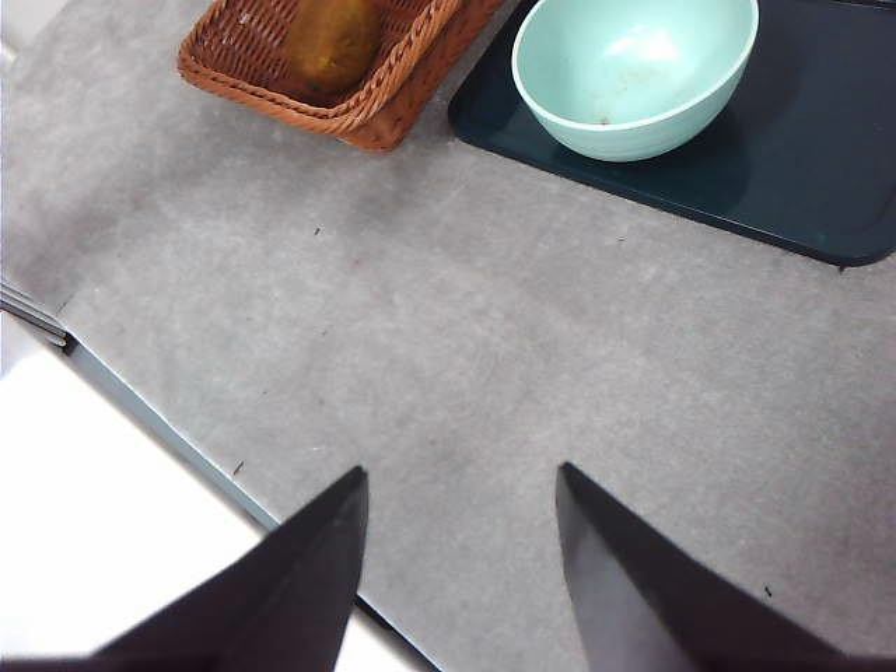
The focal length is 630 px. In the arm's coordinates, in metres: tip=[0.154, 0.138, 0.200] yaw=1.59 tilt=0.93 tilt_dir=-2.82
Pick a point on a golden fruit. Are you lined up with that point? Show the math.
Golden fruit: pixel (332, 42)
Going straight down, the gripper lands at: (615, 592)
Error right in the picture ≈ -0.136 m
Error up in the picture ≈ 0.334 m
Picture right, in the arm's axes = (cos(yaw), sin(yaw)) = (cos(1.59), sin(1.59)) = (-0.019, 1.000)
Picture up, in the arm's axes = (-sin(yaw), cos(yaw)) = (-1.000, -0.019)
Move = error right × picture right + error up × picture up = -0.136 × (-0.019, 1.000) + 0.334 × (-1.000, -0.019) = (-0.331, -0.142) m
Goal = tip + move = (0.154, 0.138) + (-0.331, -0.142) = (-0.177, -0.004) m
Length of the move = √((-0.331)² + (-0.142)²) = 0.360 m
Lined up (within 0.02 m)? 0.360 ≥ 0.02, so no
